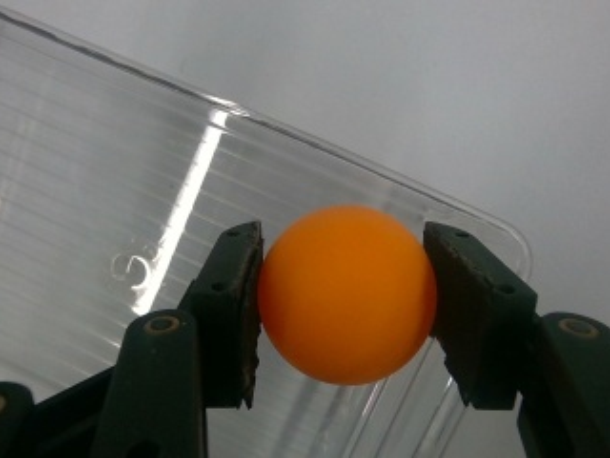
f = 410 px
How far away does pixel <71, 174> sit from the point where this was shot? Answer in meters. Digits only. 0.194
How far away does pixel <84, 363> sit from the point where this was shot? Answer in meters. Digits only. 0.201
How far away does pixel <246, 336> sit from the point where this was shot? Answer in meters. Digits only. 0.079
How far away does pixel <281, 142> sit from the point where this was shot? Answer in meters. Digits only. 0.181
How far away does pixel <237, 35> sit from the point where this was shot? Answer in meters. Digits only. 0.180
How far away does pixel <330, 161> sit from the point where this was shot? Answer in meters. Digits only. 0.179
